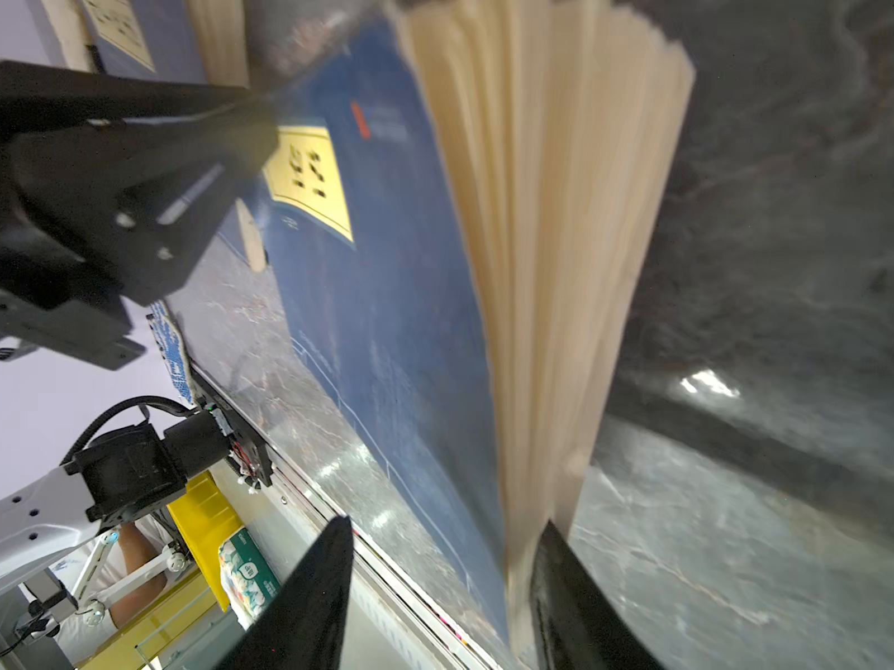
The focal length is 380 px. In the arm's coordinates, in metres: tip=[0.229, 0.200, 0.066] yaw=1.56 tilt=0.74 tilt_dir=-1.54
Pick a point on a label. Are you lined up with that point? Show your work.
Label: at (303, 175)
Where the gripper would land if it went straight down: (538, 418)
Offset right in the picture: about -0.104 m
Offset up in the picture: about 0.066 m
Picture right, in the arm's axes = (cos(yaw), sin(yaw)) = (cos(1.56), sin(1.56)) = (0.011, 1.000)
Picture up, in the arm's axes = (-sin(yaw), cos(yaw)) = (-1.000, 0.011)
Move = offset right * picture right + offset up * picture up = -0.104 * (0.011, 1.000) + 0.066 * (-1.000, 0.011) = (-0.067, -0.103) m
New position = tip + move = (0.229, 0.200) + (-0.067, -0.103) = (0.162, 0.097) m
Length of the move = sqrt((-0.067)^2 + (-0.103)^2) = 0.123 m
Lined up (within 0.02 m)? 0.123 >= 0.02, so no
